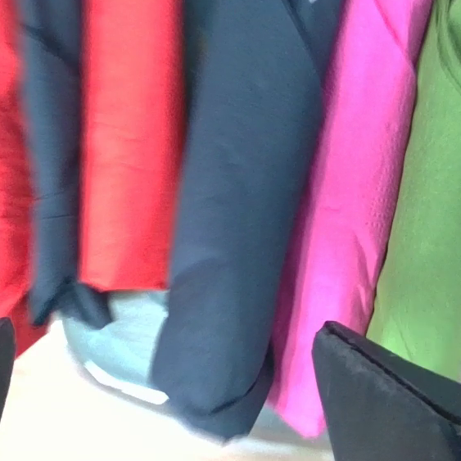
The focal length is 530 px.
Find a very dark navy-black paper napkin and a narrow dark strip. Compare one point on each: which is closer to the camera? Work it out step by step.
Very dark navy-black paper napkin: pixel (235, 185), depth ≈ 18.0 cm
Narrow dark strip: pixel (51, 136), depth ≈ 21.5 cm
Depths: 18.0 < 21.5
Answer: very dark navy-black paper napkin
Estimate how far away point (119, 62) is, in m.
0.20
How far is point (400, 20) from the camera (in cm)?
16.0
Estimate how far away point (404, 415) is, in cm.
9.1
